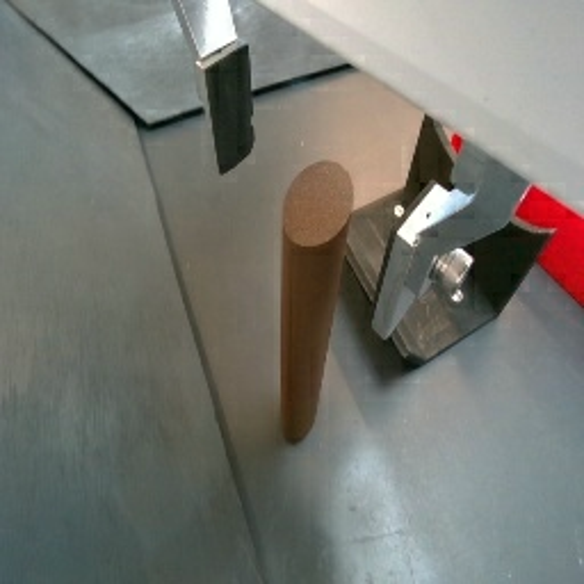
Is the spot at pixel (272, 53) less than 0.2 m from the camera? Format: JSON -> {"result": false}
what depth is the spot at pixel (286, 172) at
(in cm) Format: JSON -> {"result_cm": 35.4}
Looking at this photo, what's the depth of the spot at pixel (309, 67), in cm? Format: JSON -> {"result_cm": 42.0}
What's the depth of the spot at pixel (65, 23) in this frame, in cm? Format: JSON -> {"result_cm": 35.0}
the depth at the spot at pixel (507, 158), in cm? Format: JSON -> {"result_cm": 6.6}
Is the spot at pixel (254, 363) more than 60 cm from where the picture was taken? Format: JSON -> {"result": false}
